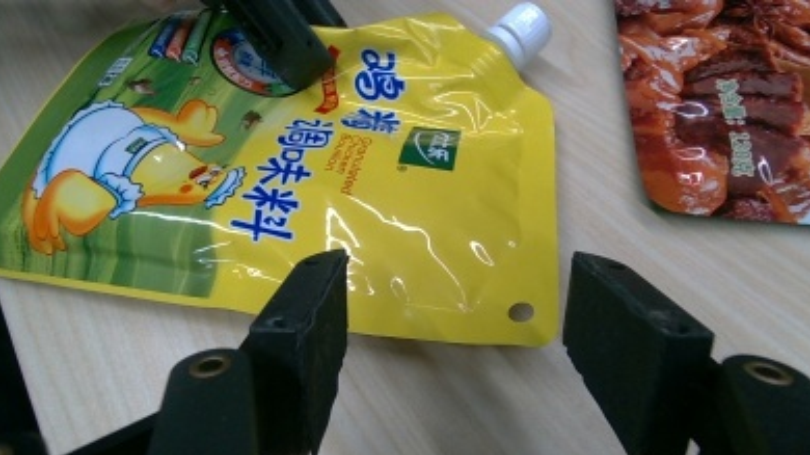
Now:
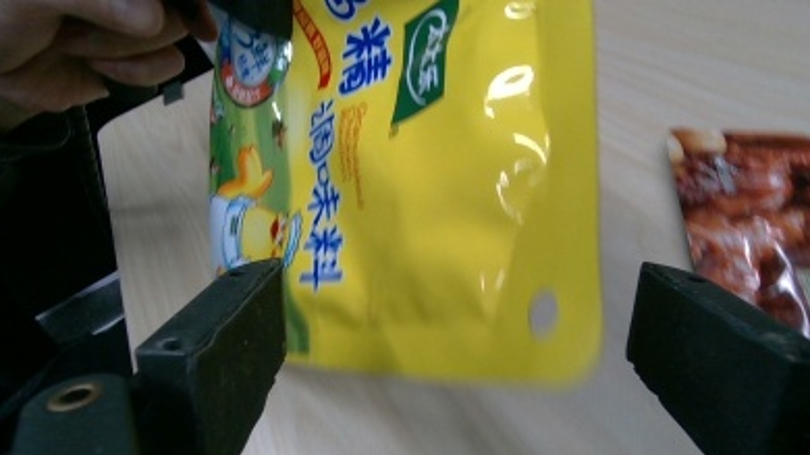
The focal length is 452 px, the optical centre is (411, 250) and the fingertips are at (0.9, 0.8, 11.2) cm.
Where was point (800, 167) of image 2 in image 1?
out of view
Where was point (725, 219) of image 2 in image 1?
[657, 34]
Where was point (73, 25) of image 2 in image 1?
out of view
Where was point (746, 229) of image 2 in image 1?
[675, 42]
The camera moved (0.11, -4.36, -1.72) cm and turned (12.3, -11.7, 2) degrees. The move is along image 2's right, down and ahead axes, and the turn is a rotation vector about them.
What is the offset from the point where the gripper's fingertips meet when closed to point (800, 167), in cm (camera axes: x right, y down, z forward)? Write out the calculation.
Match in image 1: out of view, so can't triangulate
Depth by eye ≈ 20.5 cm
Right of the camera ≈ 17.8 cm
Down from the camera ≈ -3.8 cm
From the fingertips = (right, down, depth) − fingertips = (17.8, -3.8, 20.5) − (0.9, 0.8, 11.2) = (16.9, -4.6, 9.3) cm
Between the fingers? no
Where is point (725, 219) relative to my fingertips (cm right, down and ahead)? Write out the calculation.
Match in image 1: (657, 34)
Lens distortion: small
Without the rotation = (657, 34) rotated by (-12.3, 11.7, -2) degrees = (758, 113)
Parallax in y = 113 − 219 = -106 px
Pixels from centre = 113 − 250 = -137 px
Depth = (focal length × move down − pixels from centre × move ahead) / parallax = (452 × (-4.36) − (-137) × (-1.72)) / (-106) = (-1970.72 − 235.64) / (-106) = -2206.36 / (-106) = 20.8 cm
Right of the camera ≈ 14.6 cm
Down from the camera ≈ -1.5 cm
From the fingertips = (right, down, depth) − fingertips = (14.6, -1.5, 20.8) − (0.9, 0.8, 11.2) = (13.7, -2.3, 9.6) cm
Between the fingers? no
